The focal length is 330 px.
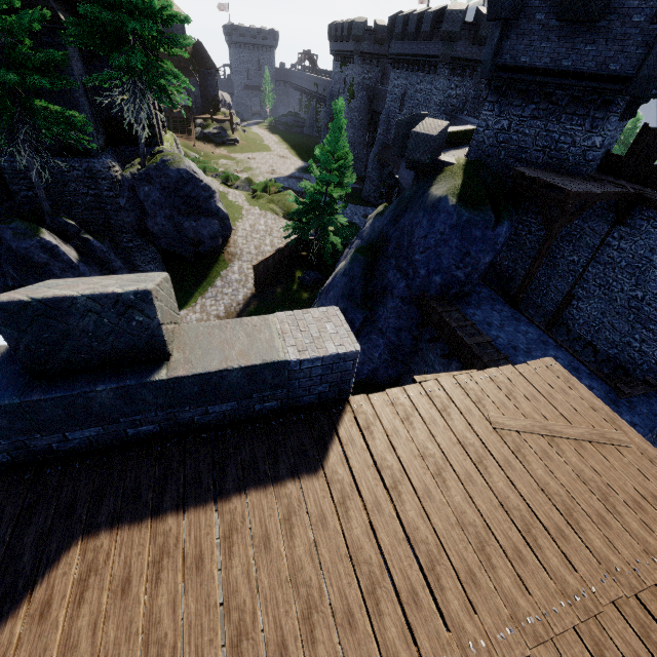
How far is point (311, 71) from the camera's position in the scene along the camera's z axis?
259 feet

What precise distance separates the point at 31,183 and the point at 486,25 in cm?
3363

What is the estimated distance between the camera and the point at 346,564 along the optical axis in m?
3.29

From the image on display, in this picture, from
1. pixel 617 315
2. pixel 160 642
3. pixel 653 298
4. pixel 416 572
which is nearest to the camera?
pixel 160 642

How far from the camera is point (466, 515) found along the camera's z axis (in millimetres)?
3756

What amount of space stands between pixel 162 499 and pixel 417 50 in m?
38.7

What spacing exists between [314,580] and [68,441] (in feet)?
10.3

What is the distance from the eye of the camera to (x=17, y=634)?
2.71 m

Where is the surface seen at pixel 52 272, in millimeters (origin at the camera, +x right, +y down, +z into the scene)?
(-14749, -2994, 17578)

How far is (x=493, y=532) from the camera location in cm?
365

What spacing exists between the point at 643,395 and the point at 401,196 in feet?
43.7

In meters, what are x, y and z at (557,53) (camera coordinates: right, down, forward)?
(8.35, -9.99, 11.95)

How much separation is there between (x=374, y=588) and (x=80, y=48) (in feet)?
90.4

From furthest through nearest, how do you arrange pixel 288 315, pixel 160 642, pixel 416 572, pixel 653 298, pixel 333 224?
pixel 333 224
pixel 653 298
pixel 288 315
pixel 416 572
pixel 160 642

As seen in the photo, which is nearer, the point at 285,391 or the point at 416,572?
the point at 416,572

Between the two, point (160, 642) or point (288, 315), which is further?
point (288, 315)

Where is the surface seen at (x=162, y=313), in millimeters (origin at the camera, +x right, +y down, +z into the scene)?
(-1818, -163, 3602)

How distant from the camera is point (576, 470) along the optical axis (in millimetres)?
4320

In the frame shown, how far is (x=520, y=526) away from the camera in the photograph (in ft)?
12.2

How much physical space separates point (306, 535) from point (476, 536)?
6.12ft

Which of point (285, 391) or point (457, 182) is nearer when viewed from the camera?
point (285, 391)

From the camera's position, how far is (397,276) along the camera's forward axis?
16172mm

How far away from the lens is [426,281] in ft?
49.5
